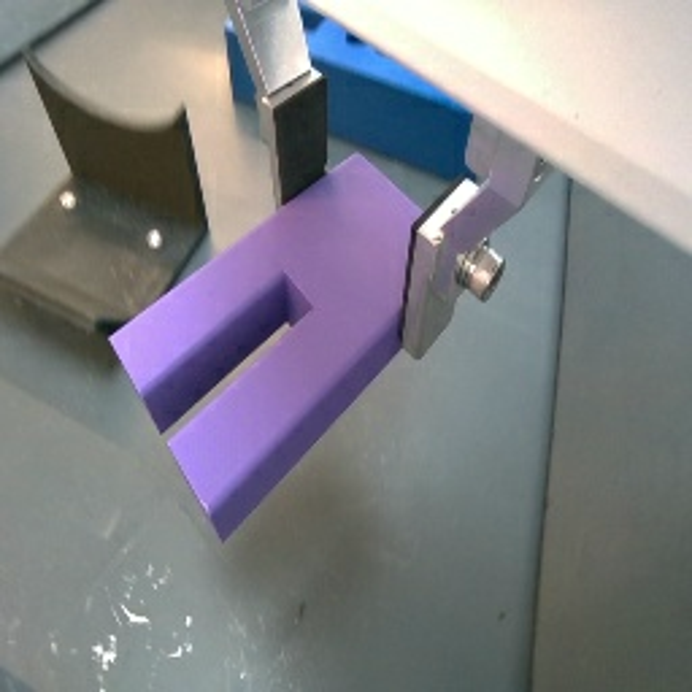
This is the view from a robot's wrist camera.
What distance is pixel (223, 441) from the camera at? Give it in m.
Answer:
0.113
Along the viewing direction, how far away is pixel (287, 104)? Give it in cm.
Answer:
13.8
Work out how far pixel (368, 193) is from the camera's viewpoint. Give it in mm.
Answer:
158
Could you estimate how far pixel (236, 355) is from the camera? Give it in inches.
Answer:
5.7
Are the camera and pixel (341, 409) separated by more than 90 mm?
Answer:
Yes
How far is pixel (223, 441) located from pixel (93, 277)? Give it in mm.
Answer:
218
